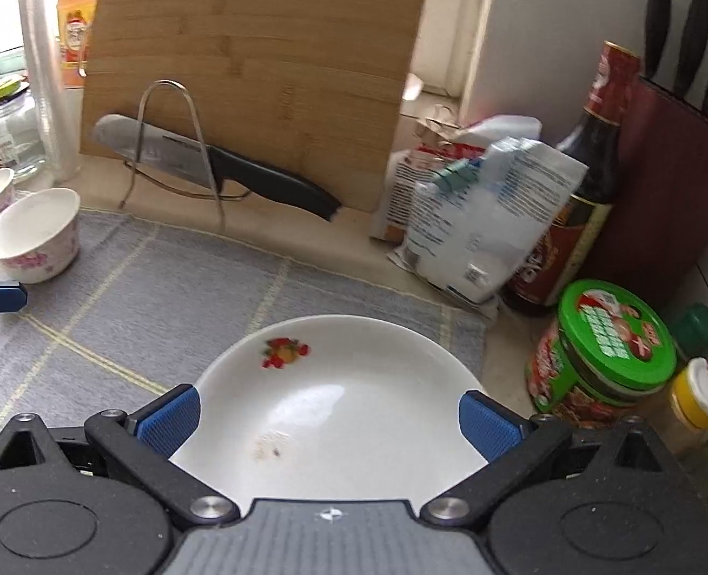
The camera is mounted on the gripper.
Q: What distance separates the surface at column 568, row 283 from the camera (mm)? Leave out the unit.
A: 313
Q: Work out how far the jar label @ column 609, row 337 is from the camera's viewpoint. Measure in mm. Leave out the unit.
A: 230
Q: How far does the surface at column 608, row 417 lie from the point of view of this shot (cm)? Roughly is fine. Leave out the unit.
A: 23
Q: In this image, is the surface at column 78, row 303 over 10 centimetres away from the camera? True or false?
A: True.
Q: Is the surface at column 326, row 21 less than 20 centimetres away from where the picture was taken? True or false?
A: False.
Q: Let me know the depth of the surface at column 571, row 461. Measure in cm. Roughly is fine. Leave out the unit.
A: 8
